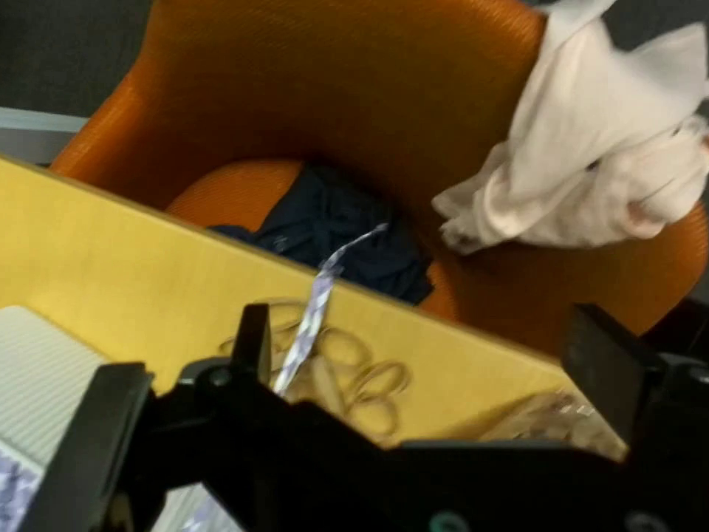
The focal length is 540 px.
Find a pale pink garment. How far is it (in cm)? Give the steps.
Location: (590, 148)
Opposite edges: (518, 103), (695, 203)
Size in the image = √((695 - 518)² + (203 - 103)²) = 203 px
Actual size ≈ 13.5 cm
Depth = focal length · actual size / size in the image = 540 · 13.5 / 203 = 35.9 cm
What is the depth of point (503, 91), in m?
0.395
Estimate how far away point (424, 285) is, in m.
0.723
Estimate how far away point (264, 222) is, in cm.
76.0
